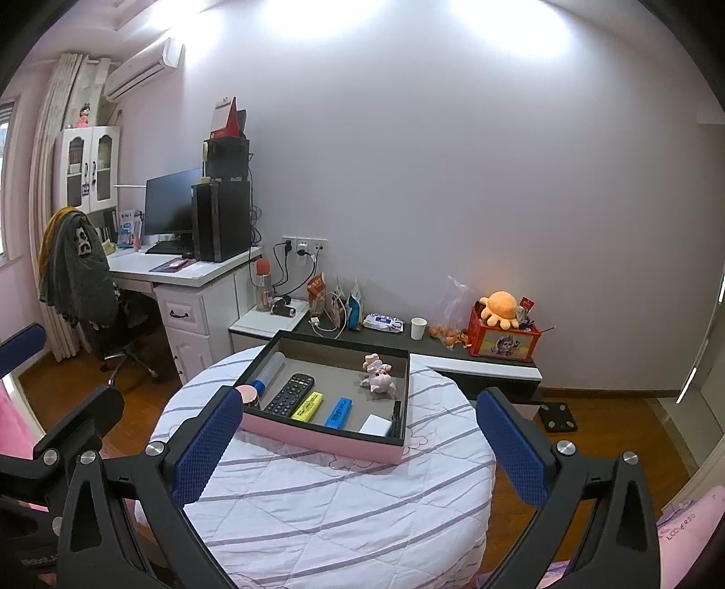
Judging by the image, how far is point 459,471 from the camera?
0.340 meters

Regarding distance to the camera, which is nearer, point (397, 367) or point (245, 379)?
point (245, 379)

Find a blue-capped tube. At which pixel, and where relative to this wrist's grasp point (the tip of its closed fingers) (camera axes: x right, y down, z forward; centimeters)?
[270,371], offset (-16.7, 8.0, 37.7)

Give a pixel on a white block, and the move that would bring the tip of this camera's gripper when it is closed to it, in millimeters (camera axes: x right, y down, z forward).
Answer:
(375, 425), offset (27, 139, 273)

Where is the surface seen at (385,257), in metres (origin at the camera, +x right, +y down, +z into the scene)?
(0.135, -0.254, 1.329)

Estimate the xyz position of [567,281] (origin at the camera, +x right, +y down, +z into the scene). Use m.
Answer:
(1.113, -0.154, 1.169)

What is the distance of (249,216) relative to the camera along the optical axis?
1289 millimetres

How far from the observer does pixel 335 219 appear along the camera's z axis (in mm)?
1305

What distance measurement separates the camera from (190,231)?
128.5 cm

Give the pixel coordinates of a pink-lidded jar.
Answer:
(247, 395)

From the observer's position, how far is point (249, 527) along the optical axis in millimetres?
243

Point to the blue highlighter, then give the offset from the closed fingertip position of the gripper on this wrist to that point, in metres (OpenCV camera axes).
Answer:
(339, 412), offset (-0.031, 0.129, 0.301)

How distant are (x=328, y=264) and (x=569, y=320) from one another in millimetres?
1379

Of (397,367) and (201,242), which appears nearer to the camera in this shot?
(397,367)

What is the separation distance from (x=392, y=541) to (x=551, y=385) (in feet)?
5.473

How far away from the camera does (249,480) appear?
30.9cm

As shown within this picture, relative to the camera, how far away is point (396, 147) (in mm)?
1119

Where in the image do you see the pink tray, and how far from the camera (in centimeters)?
(316, 442), 36.7 centimeters

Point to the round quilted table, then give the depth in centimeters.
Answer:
[344, 512], 28.3 centimeters

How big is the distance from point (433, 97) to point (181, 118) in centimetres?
148.1

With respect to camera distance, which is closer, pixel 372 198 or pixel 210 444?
pixel 210 444

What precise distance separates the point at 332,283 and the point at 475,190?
0.845 m

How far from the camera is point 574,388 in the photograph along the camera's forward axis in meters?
1.382
